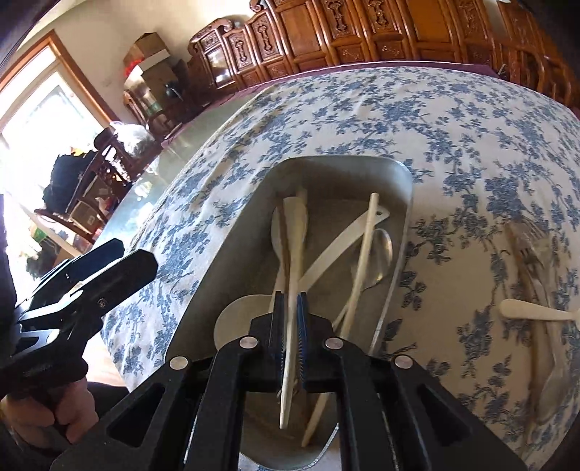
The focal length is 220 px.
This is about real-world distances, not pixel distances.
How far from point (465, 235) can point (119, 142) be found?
1.572 m

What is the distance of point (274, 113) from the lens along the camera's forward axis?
0.416 metres

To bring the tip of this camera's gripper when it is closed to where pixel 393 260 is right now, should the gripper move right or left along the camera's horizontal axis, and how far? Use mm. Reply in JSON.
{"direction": "right", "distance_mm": 78}

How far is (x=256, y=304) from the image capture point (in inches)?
6.34

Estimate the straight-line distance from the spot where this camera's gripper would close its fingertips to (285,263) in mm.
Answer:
51

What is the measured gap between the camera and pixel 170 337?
20.4cm

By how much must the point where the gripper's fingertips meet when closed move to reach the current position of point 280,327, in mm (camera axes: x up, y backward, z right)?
(1, 38, -5)

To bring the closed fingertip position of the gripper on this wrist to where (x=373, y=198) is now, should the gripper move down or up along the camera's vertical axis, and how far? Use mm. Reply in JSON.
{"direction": "up", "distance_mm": 73}

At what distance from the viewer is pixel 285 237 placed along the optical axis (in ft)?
0.608

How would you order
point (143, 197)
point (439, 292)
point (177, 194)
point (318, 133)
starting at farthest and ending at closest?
point (143, 197)
point (177, 194)
point (318, 133)
point (439, 292)

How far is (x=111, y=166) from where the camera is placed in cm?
100.1

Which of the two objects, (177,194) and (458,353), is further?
(177,194)

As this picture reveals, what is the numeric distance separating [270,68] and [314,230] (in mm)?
1427

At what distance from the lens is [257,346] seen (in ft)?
0.254

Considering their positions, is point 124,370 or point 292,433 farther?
point 124,370

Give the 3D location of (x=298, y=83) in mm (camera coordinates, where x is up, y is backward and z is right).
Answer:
(451, -507, 26)

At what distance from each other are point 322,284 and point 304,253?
3.4 centimetres

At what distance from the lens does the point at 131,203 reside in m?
0.524

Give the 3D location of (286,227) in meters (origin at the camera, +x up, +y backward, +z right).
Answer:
(0.015, -0.190, -0.002)

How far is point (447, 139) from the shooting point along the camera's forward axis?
199 millimetres

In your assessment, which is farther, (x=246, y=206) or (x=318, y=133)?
(x=318, y=133)

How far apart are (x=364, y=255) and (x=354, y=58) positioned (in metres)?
1.246

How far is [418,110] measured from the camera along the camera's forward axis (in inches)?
9.82

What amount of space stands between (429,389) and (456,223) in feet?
0.499

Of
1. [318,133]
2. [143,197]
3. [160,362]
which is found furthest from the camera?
[143,197]

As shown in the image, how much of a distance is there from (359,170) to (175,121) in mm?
1786

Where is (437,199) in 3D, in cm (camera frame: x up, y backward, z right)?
(4.2, -16.8, 13.6)
